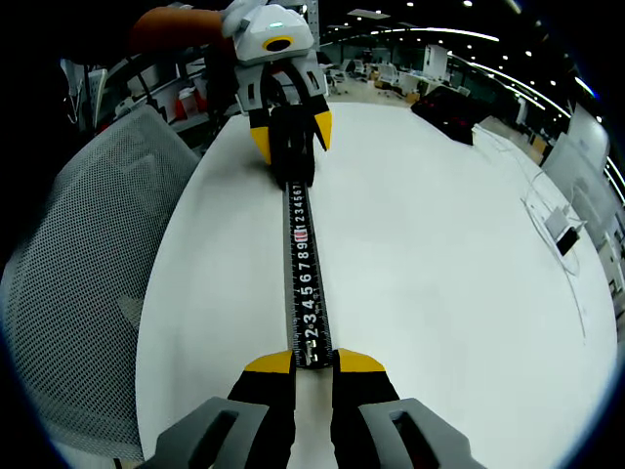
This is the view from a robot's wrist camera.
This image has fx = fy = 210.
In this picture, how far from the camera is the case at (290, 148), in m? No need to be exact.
Close to 0.20 m.
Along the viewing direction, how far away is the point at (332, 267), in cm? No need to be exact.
Its depth is about 16 cm.
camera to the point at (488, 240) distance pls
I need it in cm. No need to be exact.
17 cm or so.
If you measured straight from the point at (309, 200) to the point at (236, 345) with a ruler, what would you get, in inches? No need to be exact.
~6 in
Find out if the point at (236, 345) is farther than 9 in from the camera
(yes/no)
No.
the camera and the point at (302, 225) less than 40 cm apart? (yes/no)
Yes.
